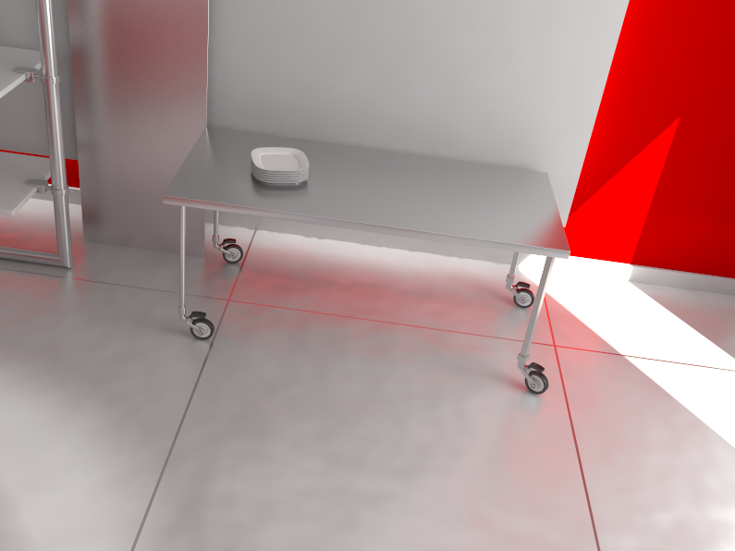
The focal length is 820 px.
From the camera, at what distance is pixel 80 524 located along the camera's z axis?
259 centimetres

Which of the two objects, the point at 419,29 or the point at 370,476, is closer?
the point at 370,476

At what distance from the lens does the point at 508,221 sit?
127 inches

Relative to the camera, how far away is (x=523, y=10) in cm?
338

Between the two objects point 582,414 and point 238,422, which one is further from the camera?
point 582,414

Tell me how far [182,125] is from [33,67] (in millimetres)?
653

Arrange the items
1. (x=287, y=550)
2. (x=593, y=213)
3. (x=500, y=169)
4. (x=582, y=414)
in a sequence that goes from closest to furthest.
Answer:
(x=287, y=550), (x=582, y=414), (x=500, y=169), (x=593, y=213)

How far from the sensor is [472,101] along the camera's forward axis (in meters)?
3.59

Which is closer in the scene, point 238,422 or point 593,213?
point 238,422

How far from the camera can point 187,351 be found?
11.1ft

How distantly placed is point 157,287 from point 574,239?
211 cm

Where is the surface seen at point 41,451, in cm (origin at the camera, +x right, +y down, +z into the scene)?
(-113, 61, 283)

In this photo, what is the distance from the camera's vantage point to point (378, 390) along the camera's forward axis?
10.9ft

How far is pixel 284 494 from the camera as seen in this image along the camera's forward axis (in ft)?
9.19

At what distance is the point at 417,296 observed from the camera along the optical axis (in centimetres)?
396

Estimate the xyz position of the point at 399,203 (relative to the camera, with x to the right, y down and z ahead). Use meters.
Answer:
(0.13, -0.28, 3.25)

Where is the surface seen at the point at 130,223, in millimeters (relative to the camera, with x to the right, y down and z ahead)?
(-1146, -253, 3946)

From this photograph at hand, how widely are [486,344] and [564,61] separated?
1.27m

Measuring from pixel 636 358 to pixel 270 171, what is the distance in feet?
6.09

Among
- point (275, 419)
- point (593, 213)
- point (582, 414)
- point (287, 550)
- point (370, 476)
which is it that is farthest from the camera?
point (593, 213)

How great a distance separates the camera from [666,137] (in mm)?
3933

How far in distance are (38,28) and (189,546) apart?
2.07 meters

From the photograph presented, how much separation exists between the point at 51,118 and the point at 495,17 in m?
1.89
